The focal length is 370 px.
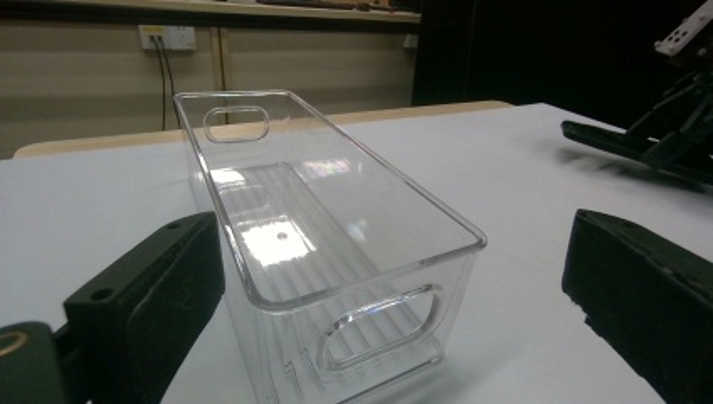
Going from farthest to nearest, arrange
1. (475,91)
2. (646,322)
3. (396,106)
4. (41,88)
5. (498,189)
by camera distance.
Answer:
(396,106) > (475,91) > (41,88) > (498,189) > (646,322)

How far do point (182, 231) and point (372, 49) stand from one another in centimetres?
189.8

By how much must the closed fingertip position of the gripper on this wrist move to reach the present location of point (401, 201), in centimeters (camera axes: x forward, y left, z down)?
(9.0, -1.4, -0.7)

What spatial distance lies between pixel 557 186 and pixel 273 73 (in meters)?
1.433

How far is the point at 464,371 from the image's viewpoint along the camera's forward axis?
0.181 metres

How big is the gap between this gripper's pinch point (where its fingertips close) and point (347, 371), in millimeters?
77

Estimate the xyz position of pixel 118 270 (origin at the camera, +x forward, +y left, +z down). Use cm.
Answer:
(6.2, 4.1, 1.2)

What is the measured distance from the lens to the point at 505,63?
1387mm

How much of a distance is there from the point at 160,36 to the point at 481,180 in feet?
4.335

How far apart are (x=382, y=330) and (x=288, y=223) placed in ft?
0.396

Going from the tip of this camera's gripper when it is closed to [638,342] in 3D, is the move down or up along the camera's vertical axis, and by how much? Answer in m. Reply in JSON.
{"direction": "down", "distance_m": 0.021}

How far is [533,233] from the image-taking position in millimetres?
299

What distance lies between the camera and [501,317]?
0.215 metres

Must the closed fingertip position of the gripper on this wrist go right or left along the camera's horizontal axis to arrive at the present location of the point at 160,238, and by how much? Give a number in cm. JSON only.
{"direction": "left", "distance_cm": 5.0}

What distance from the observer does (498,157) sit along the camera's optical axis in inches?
17.38

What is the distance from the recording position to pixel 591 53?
108.5cm

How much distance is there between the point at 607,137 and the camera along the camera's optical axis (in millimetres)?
450

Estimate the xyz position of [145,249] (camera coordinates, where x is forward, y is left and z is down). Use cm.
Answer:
(6.8, 4.0, 0.9)

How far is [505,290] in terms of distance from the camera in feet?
0.774

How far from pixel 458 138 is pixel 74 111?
1.339m

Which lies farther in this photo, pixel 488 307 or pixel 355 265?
pixel 355 265

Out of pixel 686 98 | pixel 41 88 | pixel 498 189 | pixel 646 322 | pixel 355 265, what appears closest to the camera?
pixel 646 322

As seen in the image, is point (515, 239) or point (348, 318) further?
point (515, 239)

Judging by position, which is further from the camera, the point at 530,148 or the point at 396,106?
the point at 396,106

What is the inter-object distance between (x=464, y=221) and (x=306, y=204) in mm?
168

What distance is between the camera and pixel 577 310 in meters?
0.225

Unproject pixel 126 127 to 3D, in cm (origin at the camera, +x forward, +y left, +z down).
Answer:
(133.6, 84.6, -27.4)
